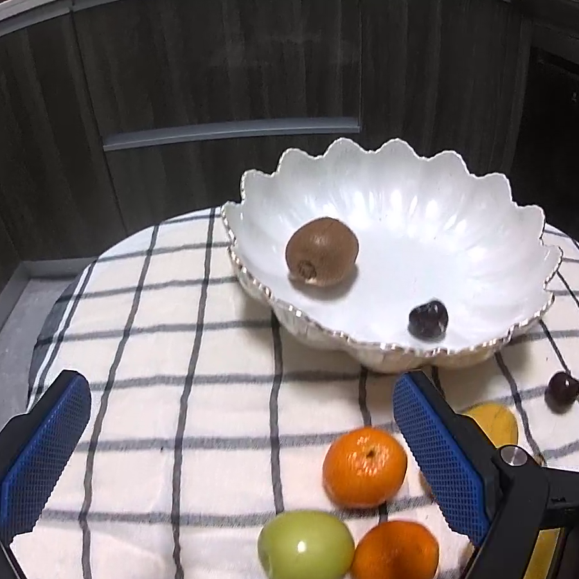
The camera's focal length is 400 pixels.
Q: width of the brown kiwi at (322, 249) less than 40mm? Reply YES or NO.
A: NO
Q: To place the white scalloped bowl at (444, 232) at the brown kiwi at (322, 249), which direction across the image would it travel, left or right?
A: left
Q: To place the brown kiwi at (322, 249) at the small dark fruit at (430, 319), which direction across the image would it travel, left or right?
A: right
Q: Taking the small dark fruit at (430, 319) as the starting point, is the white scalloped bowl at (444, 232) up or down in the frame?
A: up
